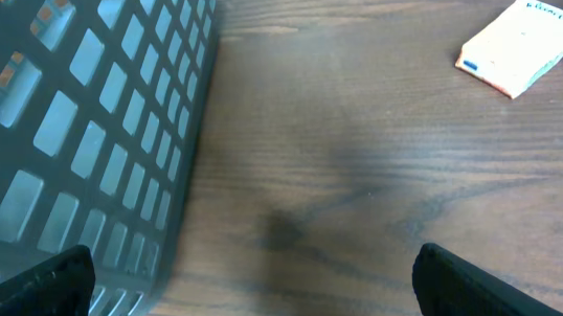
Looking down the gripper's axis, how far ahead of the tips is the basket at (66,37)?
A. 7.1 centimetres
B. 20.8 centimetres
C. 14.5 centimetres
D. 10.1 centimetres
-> A. 7.1 centimetres
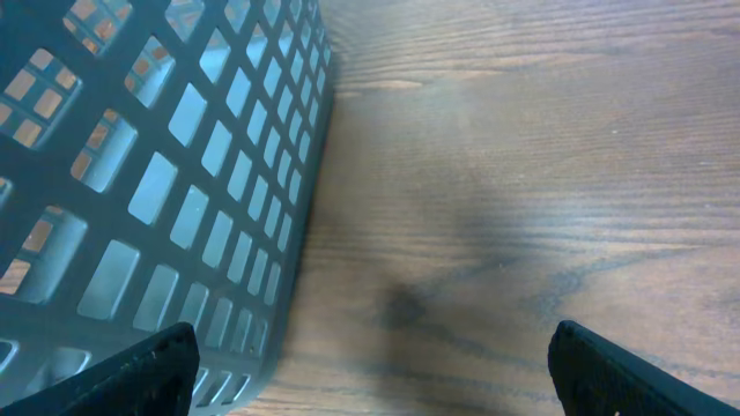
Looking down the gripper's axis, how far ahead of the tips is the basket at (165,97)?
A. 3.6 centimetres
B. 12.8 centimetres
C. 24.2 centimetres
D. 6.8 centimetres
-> D. 6.8 centimetres
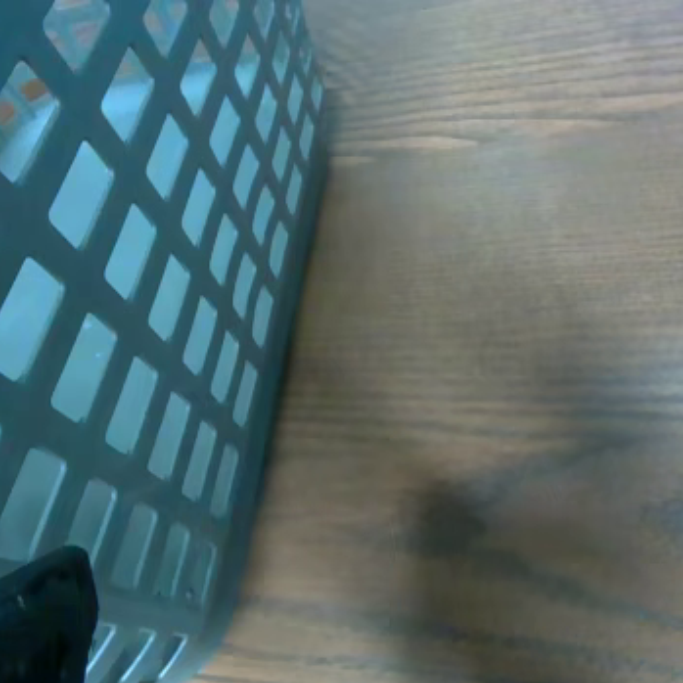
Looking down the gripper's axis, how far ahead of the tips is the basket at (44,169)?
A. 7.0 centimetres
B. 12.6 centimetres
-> A. 7.0 centimetres
